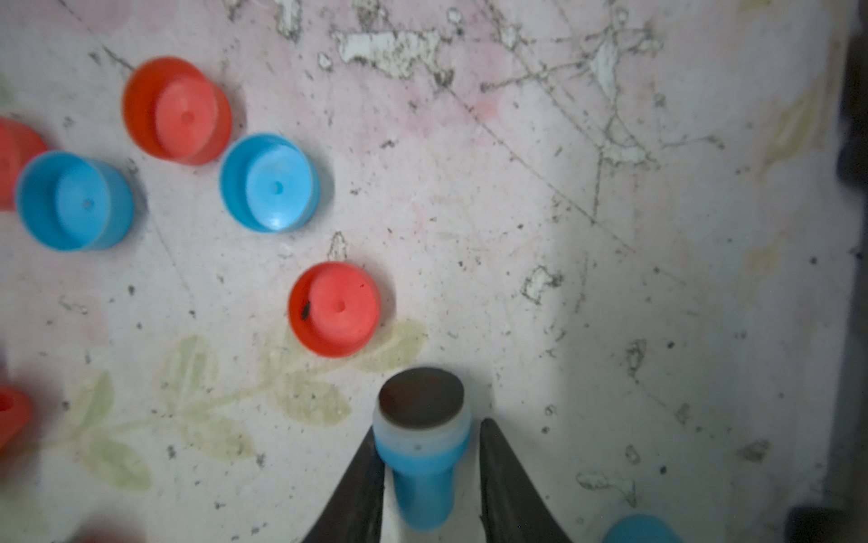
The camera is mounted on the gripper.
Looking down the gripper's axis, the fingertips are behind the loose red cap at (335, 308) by 1.5 cm.
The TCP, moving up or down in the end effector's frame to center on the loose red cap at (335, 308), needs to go 3.5 cm up.
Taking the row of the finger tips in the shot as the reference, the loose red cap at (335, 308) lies above it.
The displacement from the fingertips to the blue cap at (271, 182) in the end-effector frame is 4.9 cm left, 6.8 cm up and 2.9 cm forward.
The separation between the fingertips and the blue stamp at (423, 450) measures 2.3 cm.
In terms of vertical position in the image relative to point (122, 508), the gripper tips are further up.
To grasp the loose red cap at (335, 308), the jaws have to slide left.
